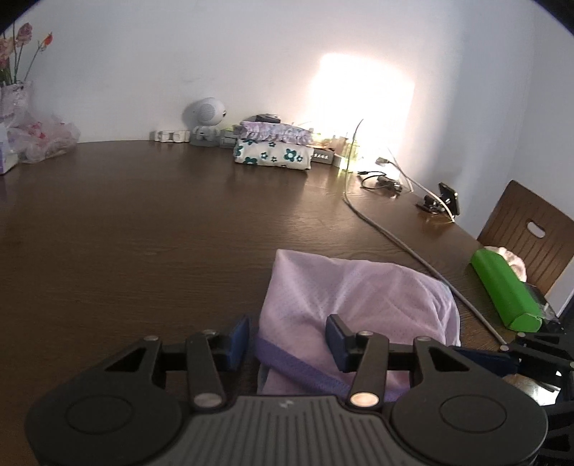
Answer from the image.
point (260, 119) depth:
64.1 cm
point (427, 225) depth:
44.5 cm
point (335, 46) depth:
57.3 cm
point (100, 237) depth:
22.0 cm
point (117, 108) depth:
55.6 cm
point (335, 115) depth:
70.1 cm
